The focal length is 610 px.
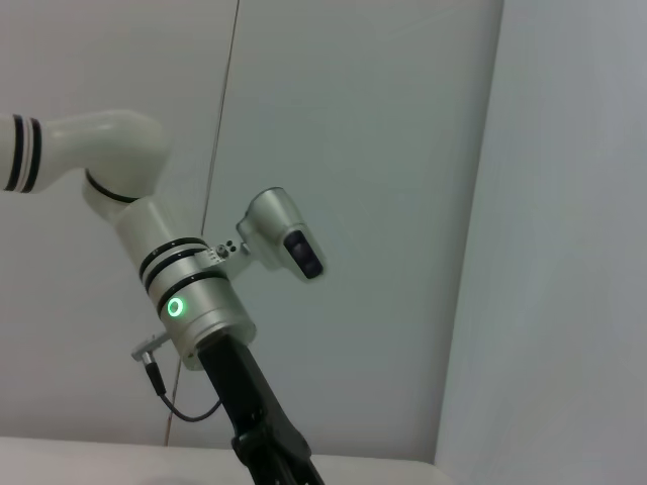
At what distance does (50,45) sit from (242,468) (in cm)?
53.8

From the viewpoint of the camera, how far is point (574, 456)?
1.971 ft

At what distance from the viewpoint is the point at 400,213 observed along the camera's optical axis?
2.715 ft

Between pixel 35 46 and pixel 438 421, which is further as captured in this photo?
pixel 438 421

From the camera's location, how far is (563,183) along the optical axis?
654mm

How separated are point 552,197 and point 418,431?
0.378 metres

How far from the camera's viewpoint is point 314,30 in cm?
78.5

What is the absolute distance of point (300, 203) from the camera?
2.590 feet

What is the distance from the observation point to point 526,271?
69.4 cm

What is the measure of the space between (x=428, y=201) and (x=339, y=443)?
346 millimetres

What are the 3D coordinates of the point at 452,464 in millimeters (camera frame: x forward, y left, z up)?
(793, -157, -283)

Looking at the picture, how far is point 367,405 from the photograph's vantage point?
2.711 feet

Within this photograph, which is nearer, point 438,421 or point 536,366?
point 536,366

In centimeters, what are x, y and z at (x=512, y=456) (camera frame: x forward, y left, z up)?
(68.7, -20.2, -23.6)

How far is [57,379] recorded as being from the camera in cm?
72.1

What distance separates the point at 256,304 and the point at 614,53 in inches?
19.29

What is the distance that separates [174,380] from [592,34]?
61.5cm

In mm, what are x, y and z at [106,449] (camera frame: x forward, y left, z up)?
(721, 261, -239)

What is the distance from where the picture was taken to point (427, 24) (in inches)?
32.46

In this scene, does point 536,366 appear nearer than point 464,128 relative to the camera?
Yes

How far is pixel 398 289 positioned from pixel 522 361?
201 millimetres
